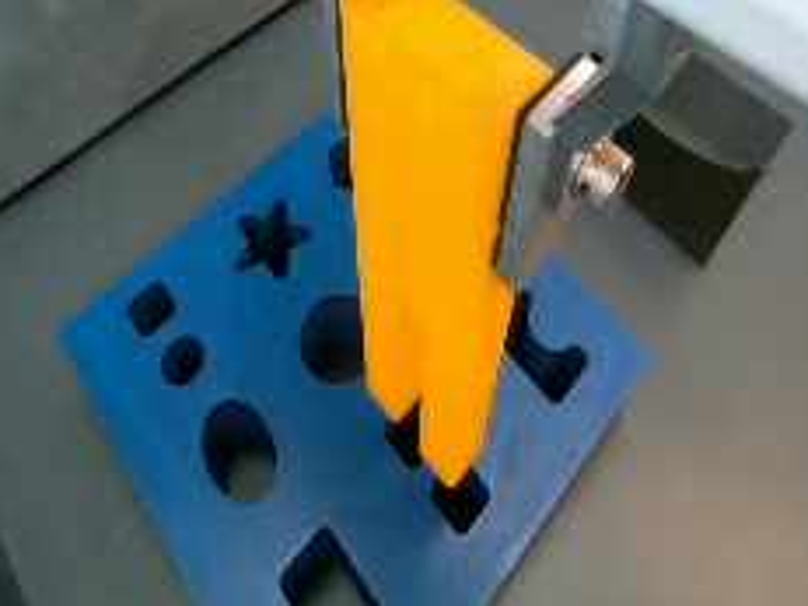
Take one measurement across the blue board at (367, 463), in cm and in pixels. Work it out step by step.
True size ≈ 23.7 cm
Endpoints: (114, 291), (513, 562)
Size in pixels = sqrt((513 - 114)^2 + (562 - 291)^2) = 482 px
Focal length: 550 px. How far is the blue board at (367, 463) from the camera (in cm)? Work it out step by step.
Depth = focal length * true size / size in pixels = 550 * 23.7 / 482 = 27.0 cm
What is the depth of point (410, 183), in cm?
14.6
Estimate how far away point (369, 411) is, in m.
0.277
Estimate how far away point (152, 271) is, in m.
0.311
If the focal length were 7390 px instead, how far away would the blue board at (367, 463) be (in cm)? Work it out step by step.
Depth = focal length * true size / size in pixels = 7390 * 23.7 / 482 = 363.4 cm
